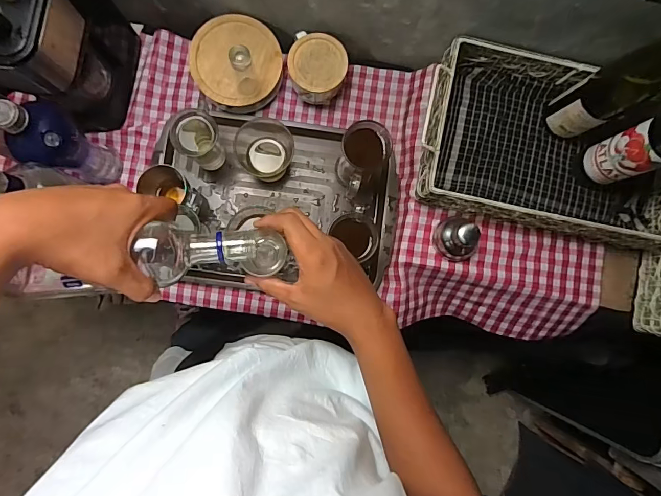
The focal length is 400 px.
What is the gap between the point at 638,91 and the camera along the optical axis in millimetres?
575

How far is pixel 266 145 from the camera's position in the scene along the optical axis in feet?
2.181

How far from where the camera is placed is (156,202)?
1.114 ft

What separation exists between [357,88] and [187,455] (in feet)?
2.152

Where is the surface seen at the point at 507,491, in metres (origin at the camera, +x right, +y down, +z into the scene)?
(0.572, 0.789, 1.322)

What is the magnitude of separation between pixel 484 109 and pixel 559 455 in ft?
3.246

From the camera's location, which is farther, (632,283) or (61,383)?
(61,383)

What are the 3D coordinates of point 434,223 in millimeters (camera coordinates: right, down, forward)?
(174, -41, 680)

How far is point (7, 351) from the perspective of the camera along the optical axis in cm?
127.8

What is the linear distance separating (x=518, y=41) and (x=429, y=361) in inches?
44.73

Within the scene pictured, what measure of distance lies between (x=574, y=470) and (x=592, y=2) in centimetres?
108.6

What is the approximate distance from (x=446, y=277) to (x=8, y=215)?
603 millimetres

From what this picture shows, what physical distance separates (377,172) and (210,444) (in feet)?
1.824

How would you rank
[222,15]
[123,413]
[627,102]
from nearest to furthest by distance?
[123,413]
[627,102]
[222,15]

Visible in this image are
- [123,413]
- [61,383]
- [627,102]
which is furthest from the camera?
[61,383]

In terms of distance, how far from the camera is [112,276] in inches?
11.62

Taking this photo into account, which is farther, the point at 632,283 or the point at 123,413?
the point at 632,283

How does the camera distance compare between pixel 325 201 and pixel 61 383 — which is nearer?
pixel 325 201

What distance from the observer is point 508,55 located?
654 mm

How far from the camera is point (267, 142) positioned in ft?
2.177

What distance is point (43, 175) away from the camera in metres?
0.517

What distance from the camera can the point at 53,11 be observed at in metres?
0.482

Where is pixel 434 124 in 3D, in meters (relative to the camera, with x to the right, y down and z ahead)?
(0.166, -0.198, 0.646)
